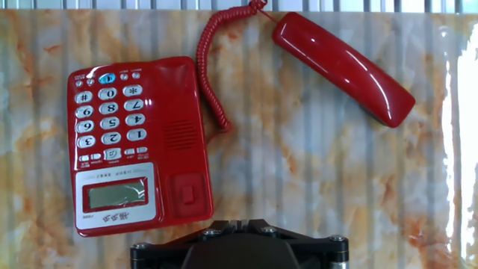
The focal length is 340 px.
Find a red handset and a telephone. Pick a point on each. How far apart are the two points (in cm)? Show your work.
Red handset: at (336, 60), depth ≈ 40.3 cm
Telephone: at (142, 185), depth ≈ 39.6 cm
Offset in the image plane ≈ 27.3 cm
Depth offset = 40.3 - 39.6 = 0.7 cm
Total distance = sqrt(offset in the image plane^2 + depth offset^2) = sqrt(27.3^2 + 0.7^2) = 27.3 cm
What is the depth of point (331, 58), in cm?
40.3
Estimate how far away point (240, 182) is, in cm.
45.3
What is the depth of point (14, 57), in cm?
45.1
